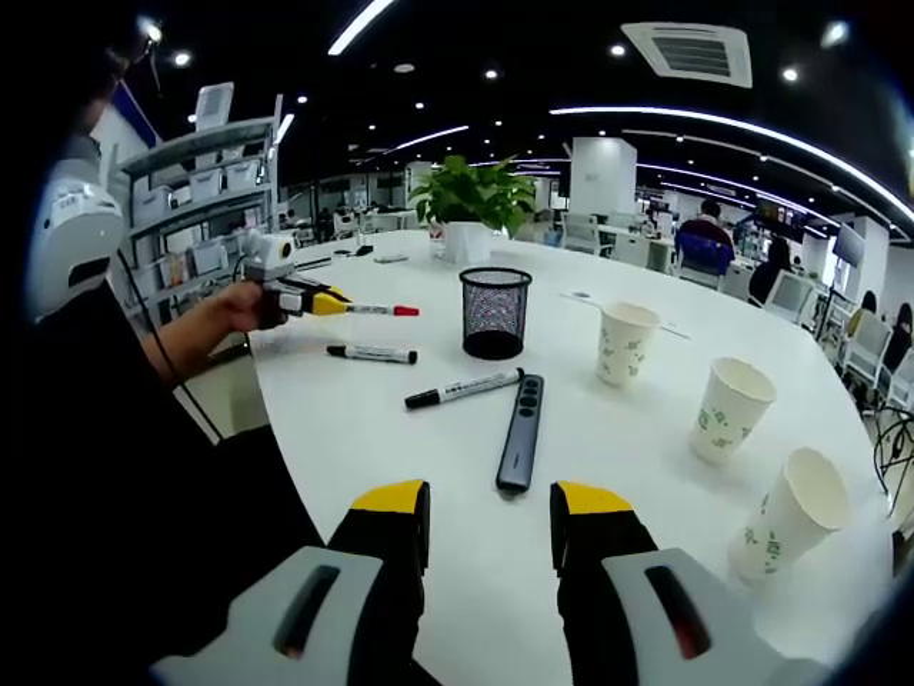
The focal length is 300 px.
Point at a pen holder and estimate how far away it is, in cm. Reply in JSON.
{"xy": [493, 289], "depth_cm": 33.5}
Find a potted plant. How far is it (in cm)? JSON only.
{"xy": [474, 200], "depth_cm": 74.9}
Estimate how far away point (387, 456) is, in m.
0.231
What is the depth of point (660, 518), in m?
0.170
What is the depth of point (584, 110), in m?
3.168
